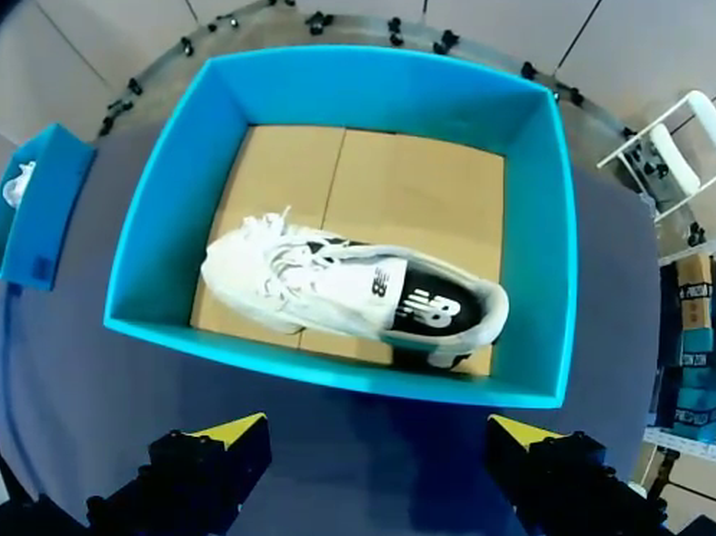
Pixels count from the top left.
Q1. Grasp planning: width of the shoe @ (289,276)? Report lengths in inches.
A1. Measured across, the shoe @ (289,276) comes to 2.8 in.

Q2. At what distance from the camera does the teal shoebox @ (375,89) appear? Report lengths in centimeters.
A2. The teal shoebox @ (375,89) is at a depth of 26.7 cm.

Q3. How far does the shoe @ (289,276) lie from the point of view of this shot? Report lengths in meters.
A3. From the lens, the shoe @ (289,276) is about 0.237 m away.

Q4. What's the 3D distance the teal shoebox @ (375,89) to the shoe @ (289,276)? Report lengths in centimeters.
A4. The real-world distance between the teal shoebox @ (375,89) and the shoe @ (289,276) is approximately 22.6 cm.

